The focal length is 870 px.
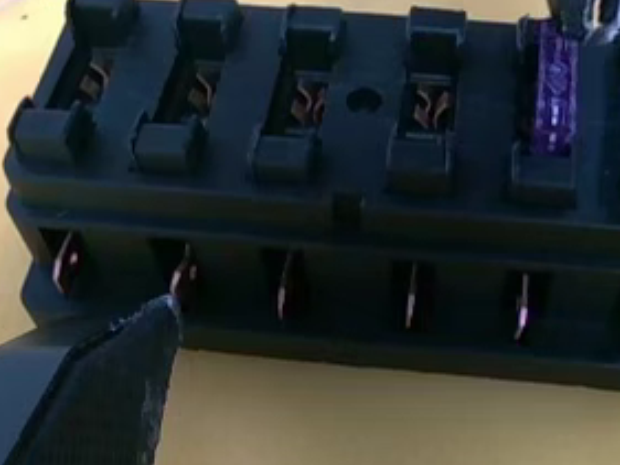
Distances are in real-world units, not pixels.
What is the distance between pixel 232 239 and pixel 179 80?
0.026 metres

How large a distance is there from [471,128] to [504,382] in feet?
0.128

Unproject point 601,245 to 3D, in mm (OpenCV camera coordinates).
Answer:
(37, 2, 108)

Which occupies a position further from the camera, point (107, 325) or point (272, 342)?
point (272, 342)

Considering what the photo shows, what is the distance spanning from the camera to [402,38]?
124 millimetres

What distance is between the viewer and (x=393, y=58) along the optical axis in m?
0.123

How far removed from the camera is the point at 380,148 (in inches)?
4.56

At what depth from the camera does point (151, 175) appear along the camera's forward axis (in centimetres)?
11.9

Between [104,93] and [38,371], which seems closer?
[38,371]

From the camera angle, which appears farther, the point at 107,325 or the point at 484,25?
the point at 484,25

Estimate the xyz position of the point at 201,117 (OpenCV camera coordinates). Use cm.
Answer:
(-1.5, -1.7, 13.0)

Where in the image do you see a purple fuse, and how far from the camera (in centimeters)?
[559,93], 11.3 centimeters

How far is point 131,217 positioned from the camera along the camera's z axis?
0.403ft

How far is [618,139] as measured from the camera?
0.113m

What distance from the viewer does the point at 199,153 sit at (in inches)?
4.69

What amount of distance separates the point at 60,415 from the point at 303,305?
62mm

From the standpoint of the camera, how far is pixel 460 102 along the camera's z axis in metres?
0.119

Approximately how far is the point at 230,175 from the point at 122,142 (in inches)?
0.65
